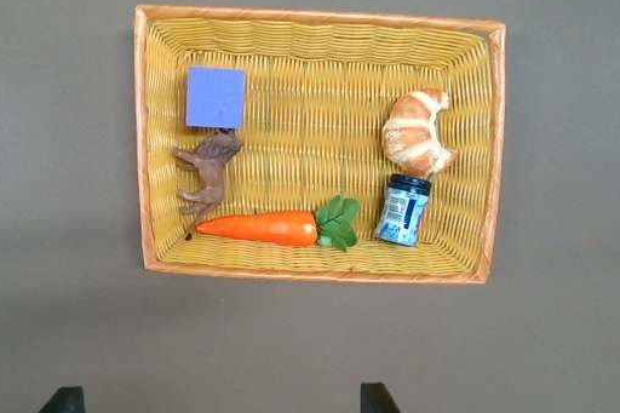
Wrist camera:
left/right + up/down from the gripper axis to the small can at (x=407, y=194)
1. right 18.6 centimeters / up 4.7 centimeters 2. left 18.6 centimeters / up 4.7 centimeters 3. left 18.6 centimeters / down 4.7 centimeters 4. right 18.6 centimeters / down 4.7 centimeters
1. right 18.6 centimeters / up 4.7 centimeters
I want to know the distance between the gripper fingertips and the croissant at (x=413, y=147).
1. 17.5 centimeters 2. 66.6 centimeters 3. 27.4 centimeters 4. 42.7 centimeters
4. 42.7 centimeters
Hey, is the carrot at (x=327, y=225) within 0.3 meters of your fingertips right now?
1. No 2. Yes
1. No
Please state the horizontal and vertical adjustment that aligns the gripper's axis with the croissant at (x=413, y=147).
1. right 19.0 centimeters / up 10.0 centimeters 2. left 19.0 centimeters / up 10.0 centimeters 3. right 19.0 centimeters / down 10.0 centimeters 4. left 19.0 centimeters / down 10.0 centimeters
1. right 19.0 centimeters / up 10.0 centimeters
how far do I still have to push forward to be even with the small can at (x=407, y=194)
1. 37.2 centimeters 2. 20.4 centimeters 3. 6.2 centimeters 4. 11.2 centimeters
1. 37.2 centimeters
